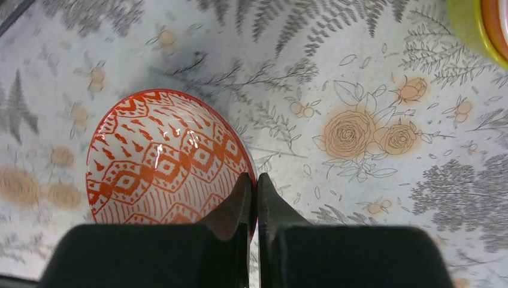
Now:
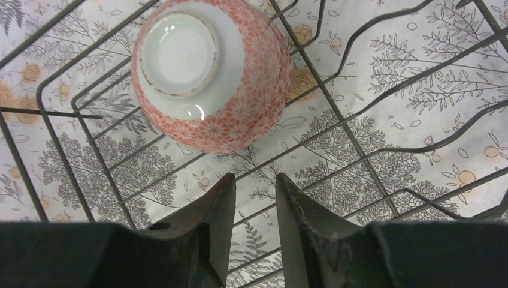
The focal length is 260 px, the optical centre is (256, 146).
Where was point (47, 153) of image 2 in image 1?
out of view
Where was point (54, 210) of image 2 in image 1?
out of view
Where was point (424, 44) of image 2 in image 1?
out of view
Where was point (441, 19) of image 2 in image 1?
out of view
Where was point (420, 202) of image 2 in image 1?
out of view
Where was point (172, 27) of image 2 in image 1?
out of view
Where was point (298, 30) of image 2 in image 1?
out of view
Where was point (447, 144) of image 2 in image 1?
out of view
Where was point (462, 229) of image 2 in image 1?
on the gripper
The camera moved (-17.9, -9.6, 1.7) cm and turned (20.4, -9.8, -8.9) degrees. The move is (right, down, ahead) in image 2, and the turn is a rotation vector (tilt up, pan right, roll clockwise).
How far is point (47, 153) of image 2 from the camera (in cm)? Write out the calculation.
In image 1: out of view, so can't triangulate
Estimated depth ~ 26.4 cm
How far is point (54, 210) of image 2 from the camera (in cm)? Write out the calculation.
In image 1: out of view, so can't triangulate
Estimated depth ~ 26.3 cm
